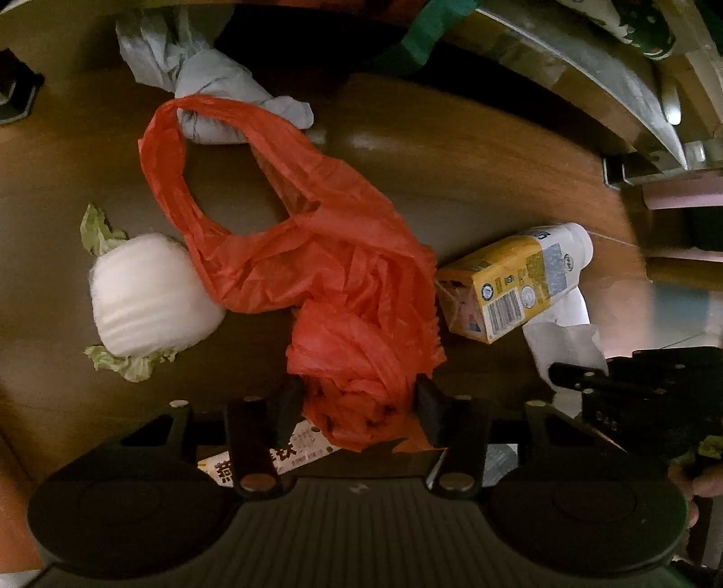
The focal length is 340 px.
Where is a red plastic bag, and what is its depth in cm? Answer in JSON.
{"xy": [316, 253], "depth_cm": 13.6}
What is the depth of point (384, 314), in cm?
13.8
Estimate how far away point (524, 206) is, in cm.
23.7
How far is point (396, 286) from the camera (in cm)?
13.9
